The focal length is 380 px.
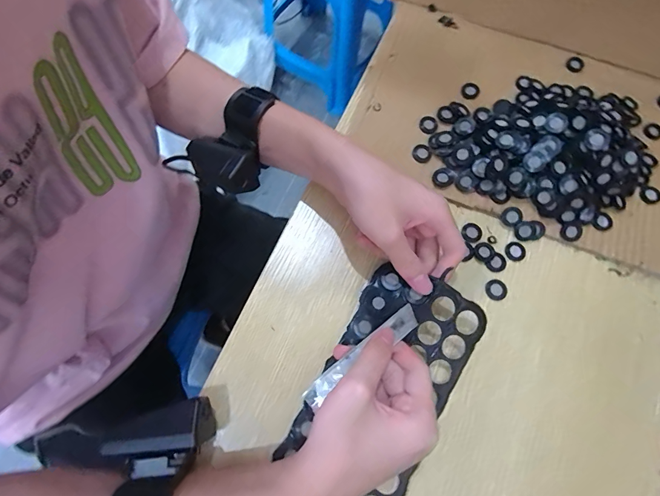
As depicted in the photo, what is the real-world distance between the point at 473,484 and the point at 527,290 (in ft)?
0.546

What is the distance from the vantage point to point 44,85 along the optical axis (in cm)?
22.2

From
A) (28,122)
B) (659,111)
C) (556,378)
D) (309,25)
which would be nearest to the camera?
(28,122)

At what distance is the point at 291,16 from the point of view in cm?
137.6

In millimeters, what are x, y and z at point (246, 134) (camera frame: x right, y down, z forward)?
(-72, -98, 327)

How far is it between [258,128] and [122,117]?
0.341 feet

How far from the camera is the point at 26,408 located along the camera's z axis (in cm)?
41.3

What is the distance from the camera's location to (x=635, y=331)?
0.340m

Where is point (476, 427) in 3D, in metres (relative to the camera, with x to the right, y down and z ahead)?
(0.117, 0.143, 0.302)

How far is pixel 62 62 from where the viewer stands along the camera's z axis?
0.232 m

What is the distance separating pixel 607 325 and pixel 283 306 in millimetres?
289

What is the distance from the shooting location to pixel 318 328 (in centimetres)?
32.2

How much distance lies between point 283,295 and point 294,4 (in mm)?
1390

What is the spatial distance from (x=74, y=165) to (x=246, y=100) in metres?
0.142

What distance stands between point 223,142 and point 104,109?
0.089 m

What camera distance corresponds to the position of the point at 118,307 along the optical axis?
1.277 feet

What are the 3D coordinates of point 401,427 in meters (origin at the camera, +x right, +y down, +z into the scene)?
(0.045, 0.113, 0.239)

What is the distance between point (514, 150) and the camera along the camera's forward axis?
1.163ft

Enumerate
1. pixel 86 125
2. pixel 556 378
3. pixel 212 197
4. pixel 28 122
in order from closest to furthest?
pixel 28 122 < pixel 86 125 < pixel 556 378 < pixel 212 197

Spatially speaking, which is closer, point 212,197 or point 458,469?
point 458,469

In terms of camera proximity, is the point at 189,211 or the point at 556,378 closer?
the point at 556,378

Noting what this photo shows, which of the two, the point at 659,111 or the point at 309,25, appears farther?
the point at 309,25

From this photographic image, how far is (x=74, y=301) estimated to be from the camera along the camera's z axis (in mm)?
338
